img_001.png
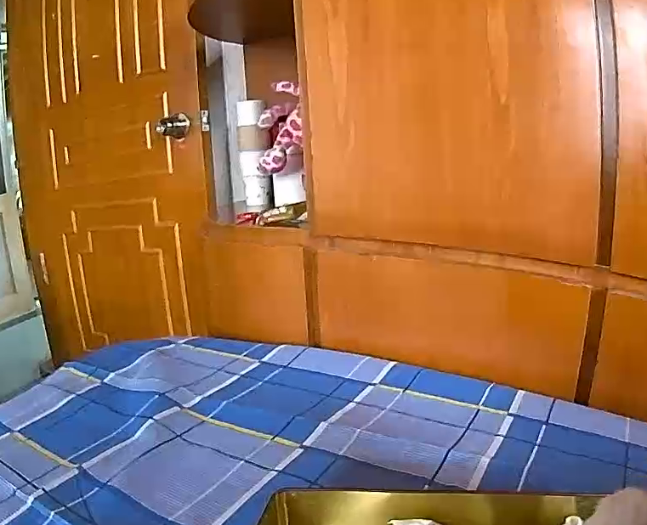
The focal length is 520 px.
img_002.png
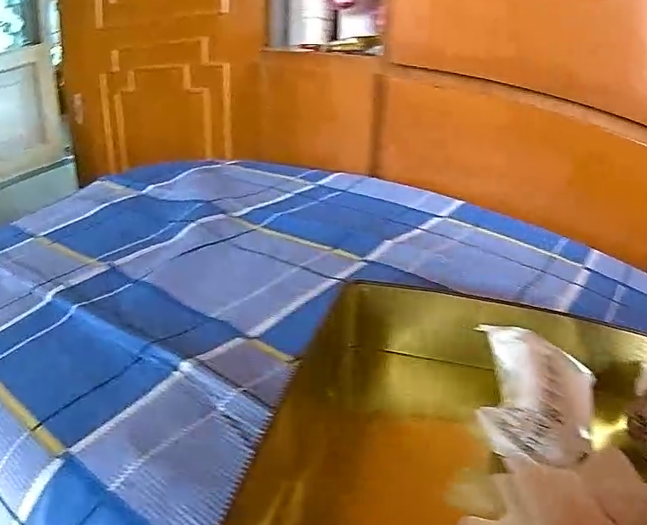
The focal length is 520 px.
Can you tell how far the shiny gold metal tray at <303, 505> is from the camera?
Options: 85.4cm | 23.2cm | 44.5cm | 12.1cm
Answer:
23.2cm
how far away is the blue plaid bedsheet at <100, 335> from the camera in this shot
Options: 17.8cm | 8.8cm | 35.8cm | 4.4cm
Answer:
35.8cm
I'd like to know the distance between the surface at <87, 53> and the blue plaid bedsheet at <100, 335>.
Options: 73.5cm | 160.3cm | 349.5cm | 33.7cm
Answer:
160.3cm
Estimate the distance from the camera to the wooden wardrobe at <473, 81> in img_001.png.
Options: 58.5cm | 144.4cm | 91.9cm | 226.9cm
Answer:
58.5cm
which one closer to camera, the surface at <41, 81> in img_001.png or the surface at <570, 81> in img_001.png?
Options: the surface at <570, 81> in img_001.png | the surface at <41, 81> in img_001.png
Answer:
the surface at <570, 81> in img_001.png
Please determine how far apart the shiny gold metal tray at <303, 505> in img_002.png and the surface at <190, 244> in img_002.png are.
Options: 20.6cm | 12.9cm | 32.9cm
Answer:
32.9cm
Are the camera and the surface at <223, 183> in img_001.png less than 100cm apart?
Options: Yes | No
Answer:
No
